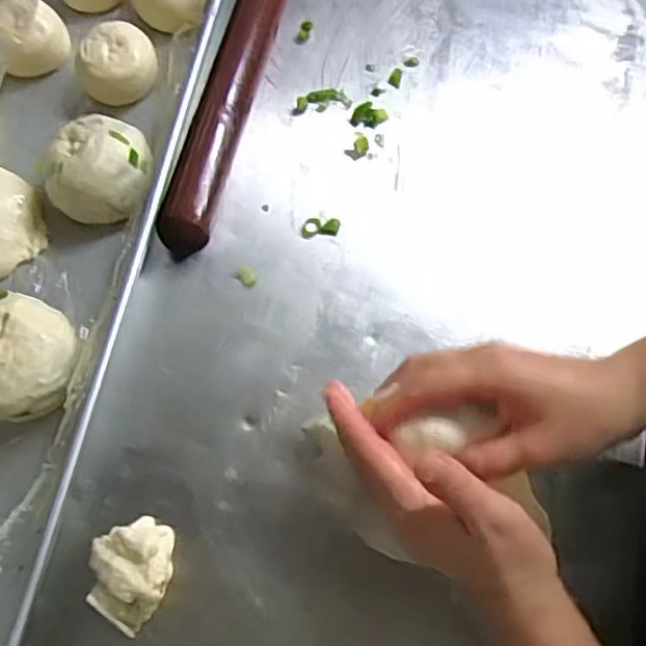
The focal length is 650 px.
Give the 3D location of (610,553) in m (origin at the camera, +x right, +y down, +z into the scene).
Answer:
(0.180, 0.144, 0.410)

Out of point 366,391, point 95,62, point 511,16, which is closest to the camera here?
point 366,391

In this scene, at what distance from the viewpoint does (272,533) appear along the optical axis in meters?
0.416

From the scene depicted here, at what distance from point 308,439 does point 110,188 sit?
0.736ft

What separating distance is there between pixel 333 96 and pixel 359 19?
9.3cm

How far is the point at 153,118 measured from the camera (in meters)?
0.528

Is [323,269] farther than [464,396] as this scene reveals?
Yes

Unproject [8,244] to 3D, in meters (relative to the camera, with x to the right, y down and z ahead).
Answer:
(-0.225, -0.056, 0.468)

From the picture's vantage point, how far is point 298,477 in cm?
42.4

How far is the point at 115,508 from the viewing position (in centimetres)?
42.0

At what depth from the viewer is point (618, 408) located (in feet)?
1.128

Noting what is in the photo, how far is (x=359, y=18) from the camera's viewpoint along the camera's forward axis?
582 millimetres

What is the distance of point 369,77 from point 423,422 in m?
0.324

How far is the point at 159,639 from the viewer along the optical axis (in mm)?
396

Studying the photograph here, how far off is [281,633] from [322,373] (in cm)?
16.5

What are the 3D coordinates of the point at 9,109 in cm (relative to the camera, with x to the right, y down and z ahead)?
(-25.6, -17.5, 53.5)

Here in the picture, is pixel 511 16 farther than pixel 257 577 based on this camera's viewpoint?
Yes

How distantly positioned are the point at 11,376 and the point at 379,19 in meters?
0.429

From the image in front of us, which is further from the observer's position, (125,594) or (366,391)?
(366,391)

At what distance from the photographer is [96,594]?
39.0 cm

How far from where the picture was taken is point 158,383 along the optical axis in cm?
44.6

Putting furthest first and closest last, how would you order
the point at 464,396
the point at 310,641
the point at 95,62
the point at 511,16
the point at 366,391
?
the point at 511,16 → the point at 95,62 → the point at 366,391 → the point at 310,641 → the point at 464,396

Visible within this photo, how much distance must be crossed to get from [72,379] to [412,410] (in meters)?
0.217
